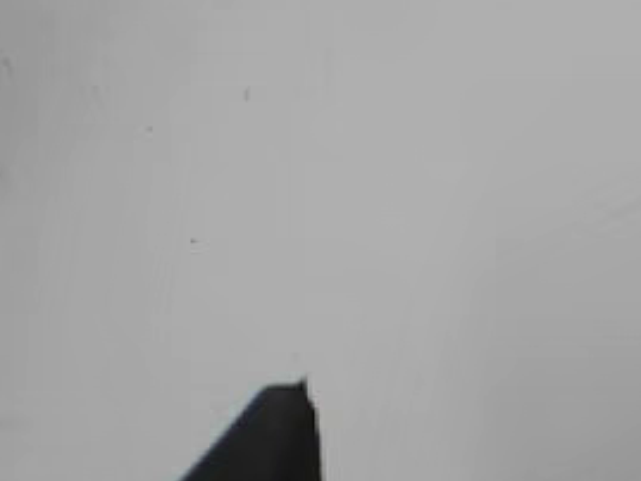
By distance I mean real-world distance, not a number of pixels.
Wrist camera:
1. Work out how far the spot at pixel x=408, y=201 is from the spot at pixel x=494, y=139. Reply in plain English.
36mm or so.
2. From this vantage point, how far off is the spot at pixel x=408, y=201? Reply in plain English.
It's roughly 383mm from the lens.
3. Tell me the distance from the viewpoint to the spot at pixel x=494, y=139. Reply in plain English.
I'd estimate 387mm.
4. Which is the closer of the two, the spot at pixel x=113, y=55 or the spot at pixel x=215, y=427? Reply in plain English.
The nearer one is the spot at pixel x=215, y=427.
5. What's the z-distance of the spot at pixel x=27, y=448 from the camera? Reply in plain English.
Close to 368mm.
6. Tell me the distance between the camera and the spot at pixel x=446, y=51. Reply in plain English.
It's about 411mm away.
